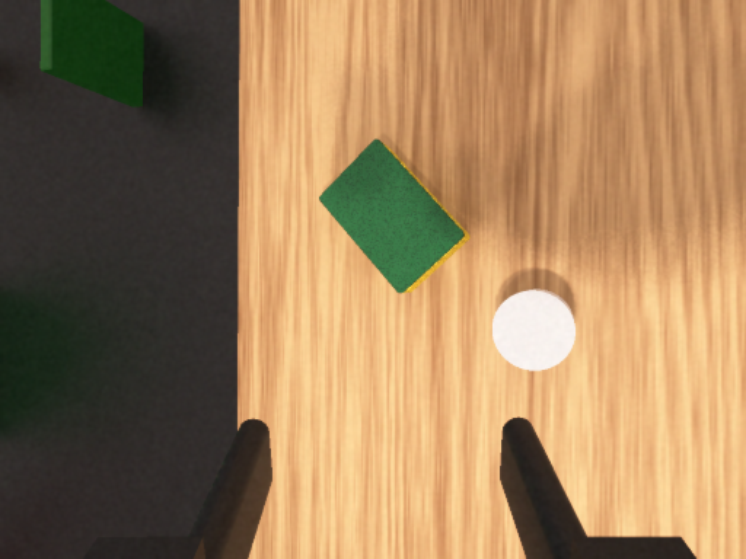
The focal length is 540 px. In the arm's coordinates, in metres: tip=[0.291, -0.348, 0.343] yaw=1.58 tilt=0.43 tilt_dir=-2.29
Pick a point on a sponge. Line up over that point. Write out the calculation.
Sponge: at (392, 217)
Going straight down, the gripper lands at: (501, 342)
Error right in the image ~ -0.089 m
Error up in the image ~ 0.097 m
Image right, in the arm's axes = (cos(yaw), sin(yaw)) = (cos(1.58), sin(1.58)) = (-0.009, 1.000)
Image up, in the arm's axes = (-sin(yaw), cos(yaw)) = (-1.000, -0.009)
Move = error right * image right + error up * image up = -0.089 * (-0.009, 1.000) + 0.097 * (-1.000, -0.009) = (-0.096, -0.090) m
Target = tip + move = (0.291, -0.348) + (-0.096, -0.090) = (0.195, -0.438) m
Length of the move = sqrt((-0.096)**2 + (-0.090)**2) = 0.132 m
Lined up to begin with (within 0.02 m)? 0.132 >= 0.02, so no
